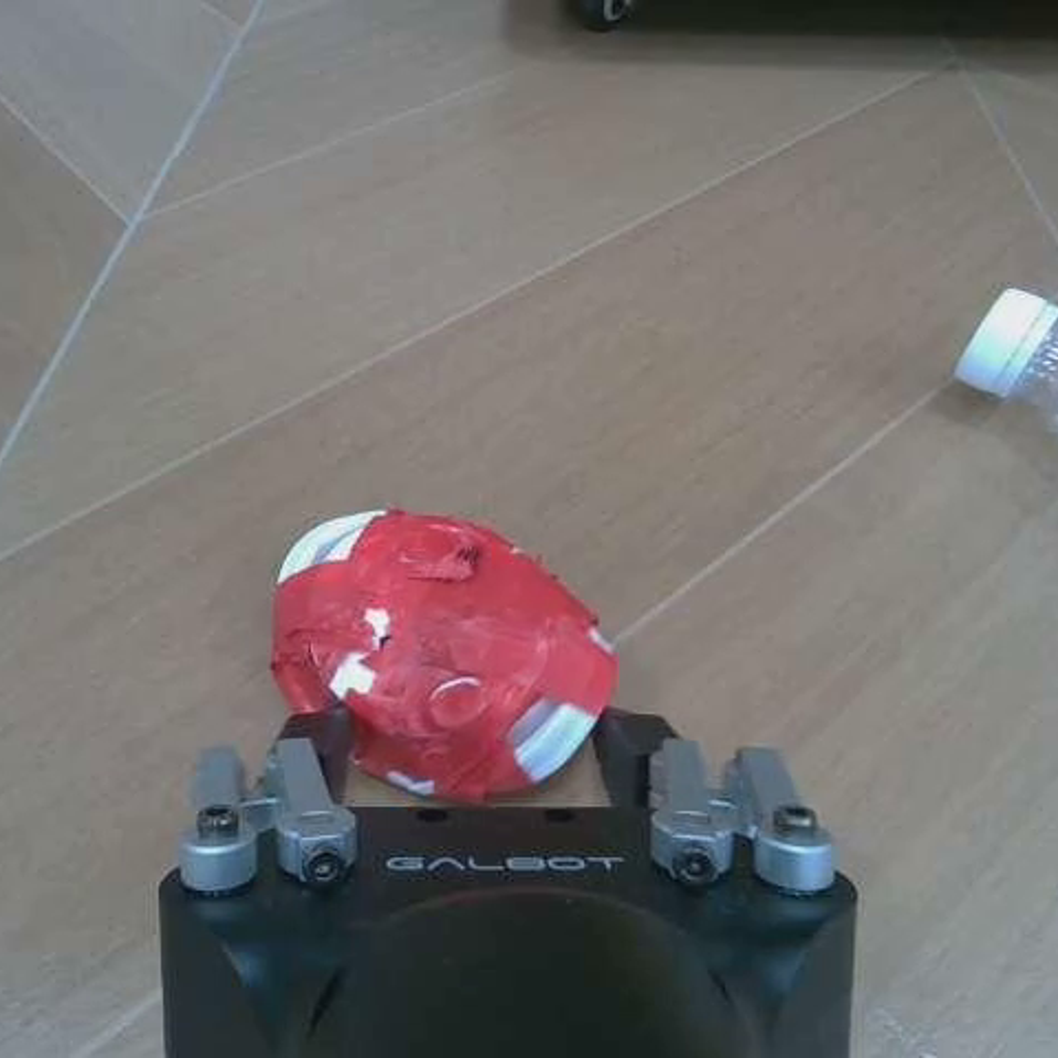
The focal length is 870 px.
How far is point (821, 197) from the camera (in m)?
0.389
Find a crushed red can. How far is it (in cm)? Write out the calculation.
Position in the image: (439, 655)
Opposite edges: (286, 556), (576, 749)
Size in pixels = sqrt((576 - 286)**2 + (749 - 556)**2) = 348 px
Actual size ~ 8.4 cm
Depth = focal length * actual size / size in pixels = 870 * 8.4 / 348 = 21.0 cm
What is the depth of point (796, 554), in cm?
26.8
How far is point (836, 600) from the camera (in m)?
0.258
